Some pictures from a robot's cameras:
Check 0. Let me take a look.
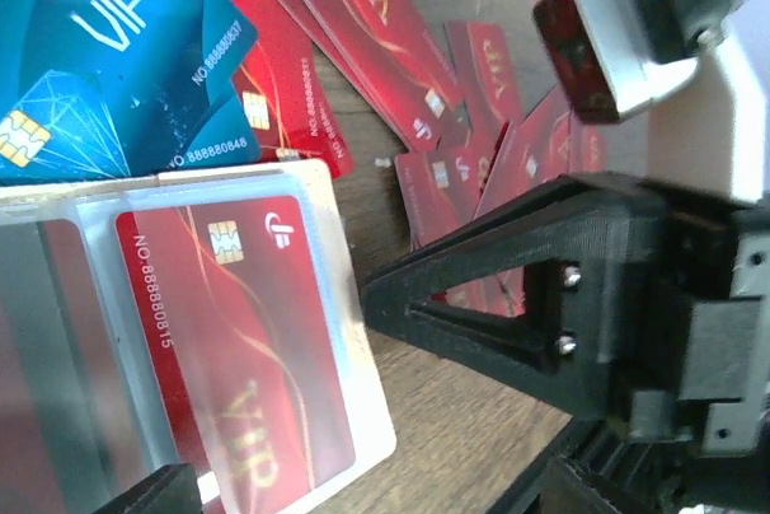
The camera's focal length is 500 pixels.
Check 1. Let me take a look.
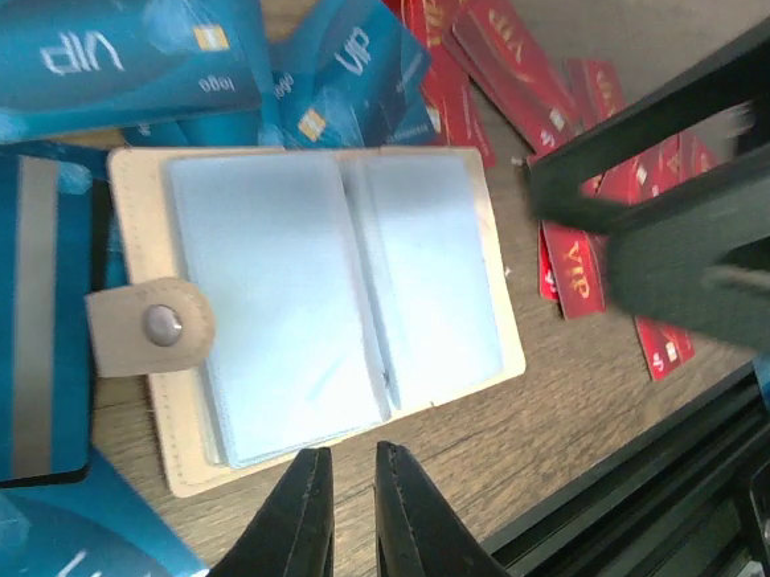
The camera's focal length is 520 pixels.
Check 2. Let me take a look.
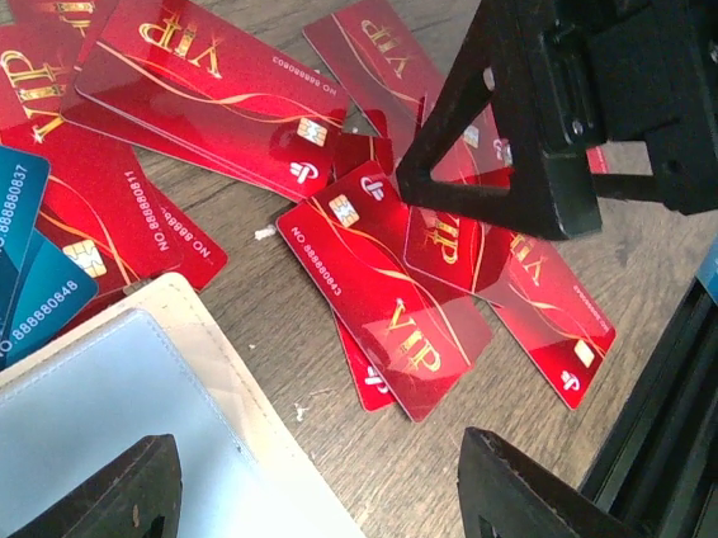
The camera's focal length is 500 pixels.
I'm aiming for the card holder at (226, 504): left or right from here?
left
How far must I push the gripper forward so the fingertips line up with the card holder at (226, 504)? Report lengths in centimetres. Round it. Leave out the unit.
2
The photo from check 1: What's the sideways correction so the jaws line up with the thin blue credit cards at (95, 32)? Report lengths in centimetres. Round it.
left 8
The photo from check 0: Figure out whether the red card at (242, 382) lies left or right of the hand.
left
